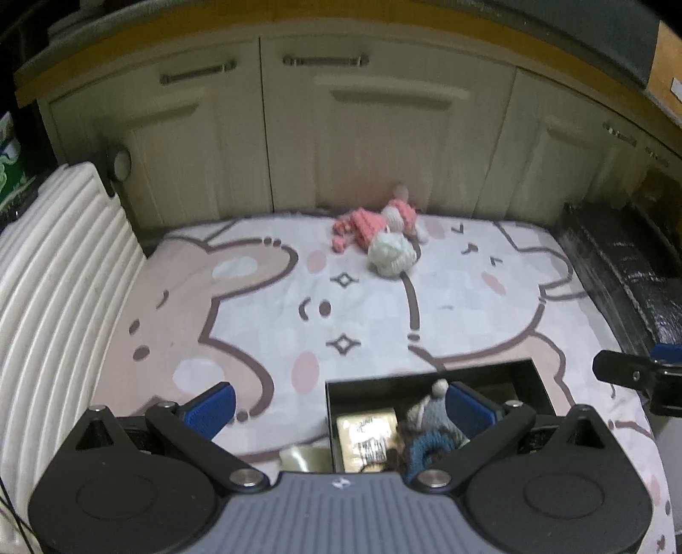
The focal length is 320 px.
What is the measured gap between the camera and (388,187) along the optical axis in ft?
1.537

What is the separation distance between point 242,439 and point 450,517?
0.263m

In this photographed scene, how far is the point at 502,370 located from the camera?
27.0cm

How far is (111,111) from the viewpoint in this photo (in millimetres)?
295

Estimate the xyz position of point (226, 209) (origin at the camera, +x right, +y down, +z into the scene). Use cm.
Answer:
(-18.2, -16.4, 47.5)

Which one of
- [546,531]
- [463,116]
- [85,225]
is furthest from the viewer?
[463,116]

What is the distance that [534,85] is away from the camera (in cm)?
31.0

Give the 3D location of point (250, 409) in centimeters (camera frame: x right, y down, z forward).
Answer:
(-8.7, 9.6, 29.4)

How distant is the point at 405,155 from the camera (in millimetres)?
425

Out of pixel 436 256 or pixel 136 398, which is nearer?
pixel 136 398

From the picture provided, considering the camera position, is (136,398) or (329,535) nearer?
(329,535)

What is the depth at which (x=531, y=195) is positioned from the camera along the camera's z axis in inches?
18.81

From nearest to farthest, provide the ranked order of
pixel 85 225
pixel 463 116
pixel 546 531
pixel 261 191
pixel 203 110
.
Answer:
1. pixel 546 531
2. pixel 85 225
3. pixel 203 110
4. pixel 463 116
5. pixel 261 191

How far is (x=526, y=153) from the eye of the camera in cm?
40.8

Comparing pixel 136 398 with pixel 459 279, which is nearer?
pixel 136 398

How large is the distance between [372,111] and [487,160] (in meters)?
0.202

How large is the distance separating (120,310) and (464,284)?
0.489m

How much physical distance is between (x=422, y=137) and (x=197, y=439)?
460 mm

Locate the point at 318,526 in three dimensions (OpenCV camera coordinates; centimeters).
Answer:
(-0.4, 3.8, 4.7)

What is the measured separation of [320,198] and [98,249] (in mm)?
339

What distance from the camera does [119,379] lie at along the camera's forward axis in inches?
12.12

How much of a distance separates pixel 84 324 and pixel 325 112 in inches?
16.20

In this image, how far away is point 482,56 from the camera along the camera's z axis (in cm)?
28.7
